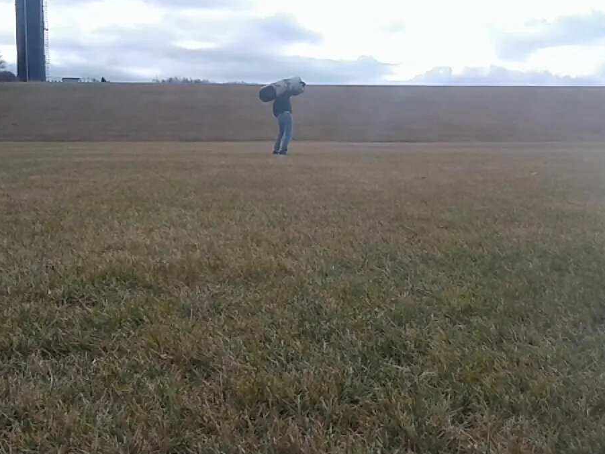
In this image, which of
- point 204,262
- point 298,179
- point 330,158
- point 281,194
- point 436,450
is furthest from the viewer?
point 330,158

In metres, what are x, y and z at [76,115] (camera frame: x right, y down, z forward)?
(-13.63, -6.77, 42.16)

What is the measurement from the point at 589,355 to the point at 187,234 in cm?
316

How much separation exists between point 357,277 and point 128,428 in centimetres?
192

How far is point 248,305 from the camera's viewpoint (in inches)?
134

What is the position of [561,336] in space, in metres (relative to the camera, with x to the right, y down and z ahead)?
(1.15, 0.49, 2.96)

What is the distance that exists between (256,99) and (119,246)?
142ft

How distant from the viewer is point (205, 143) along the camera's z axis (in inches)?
1135

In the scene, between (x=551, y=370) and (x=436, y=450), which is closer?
(x=436, y=450)

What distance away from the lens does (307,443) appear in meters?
2.13

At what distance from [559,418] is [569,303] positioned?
1.27m

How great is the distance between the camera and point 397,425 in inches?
88.0

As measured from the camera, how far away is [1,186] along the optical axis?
858 centimetres

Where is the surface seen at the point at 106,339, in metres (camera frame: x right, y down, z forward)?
(-0.86, 0.49, 3.04)

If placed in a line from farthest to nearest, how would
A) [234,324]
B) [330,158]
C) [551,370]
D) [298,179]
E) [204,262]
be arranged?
[330,158] > [298,179] > [204,262] > [234,324] > [551,370]

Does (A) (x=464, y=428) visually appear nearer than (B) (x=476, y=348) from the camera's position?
Yes

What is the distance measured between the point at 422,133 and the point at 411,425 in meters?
35.5

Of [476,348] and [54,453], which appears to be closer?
[54,453]

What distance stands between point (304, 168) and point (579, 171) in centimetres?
462

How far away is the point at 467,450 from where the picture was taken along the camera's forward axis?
210 cm

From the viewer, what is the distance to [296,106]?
1791 inches

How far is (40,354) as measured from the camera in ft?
9.52

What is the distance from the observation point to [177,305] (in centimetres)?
344
